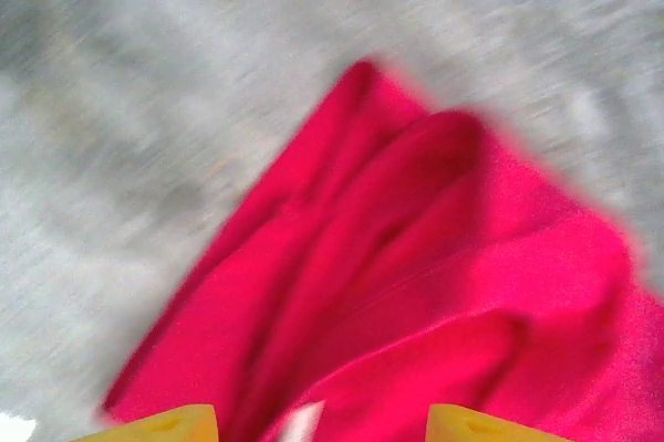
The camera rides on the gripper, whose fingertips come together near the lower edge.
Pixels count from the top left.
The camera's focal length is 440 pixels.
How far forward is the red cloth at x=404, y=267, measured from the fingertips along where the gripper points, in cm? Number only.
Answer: 8.9
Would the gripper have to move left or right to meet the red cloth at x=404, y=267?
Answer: right
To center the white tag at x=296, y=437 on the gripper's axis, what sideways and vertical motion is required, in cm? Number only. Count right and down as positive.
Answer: (-1.0, 6.4)
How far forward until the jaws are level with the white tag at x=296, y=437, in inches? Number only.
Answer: 2.2
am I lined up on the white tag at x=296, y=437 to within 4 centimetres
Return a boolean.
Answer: False
